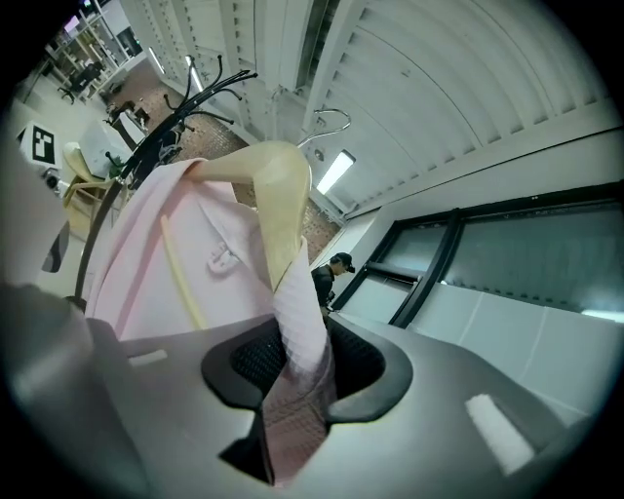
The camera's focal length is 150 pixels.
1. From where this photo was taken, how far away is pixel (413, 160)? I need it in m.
1.356
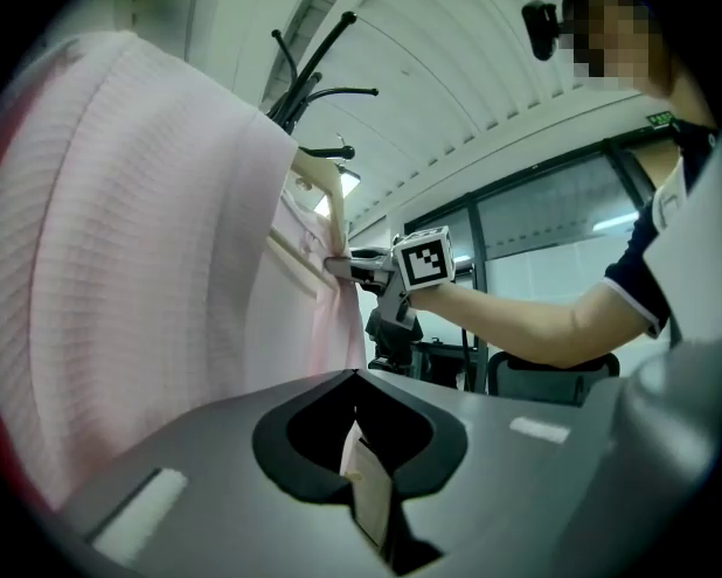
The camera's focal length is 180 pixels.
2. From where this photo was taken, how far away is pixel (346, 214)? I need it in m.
2.782
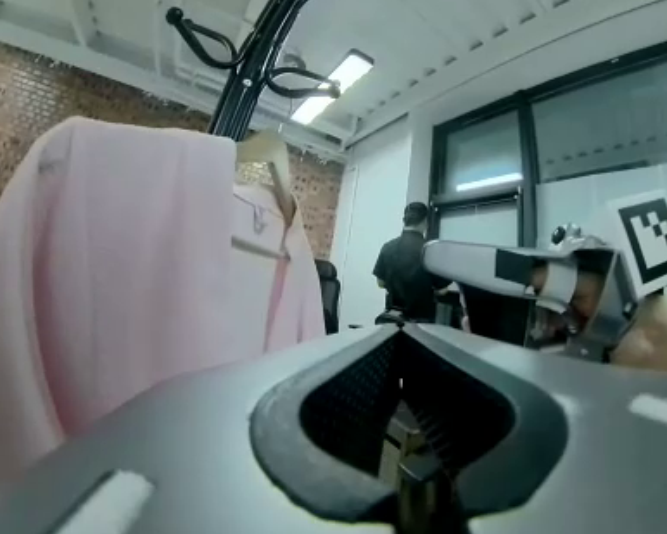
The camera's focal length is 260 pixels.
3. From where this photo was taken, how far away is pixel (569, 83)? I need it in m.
1.071
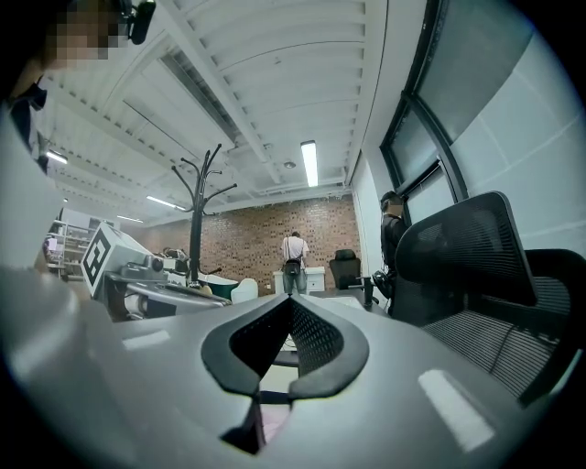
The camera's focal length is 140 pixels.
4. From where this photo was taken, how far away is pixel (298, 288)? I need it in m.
2.381
